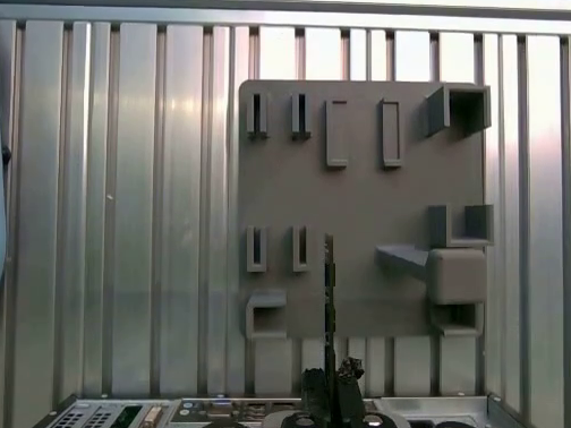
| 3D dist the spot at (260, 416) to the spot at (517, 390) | 0.223m |
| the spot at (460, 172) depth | 0.377m |
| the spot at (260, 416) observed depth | 0.336m |
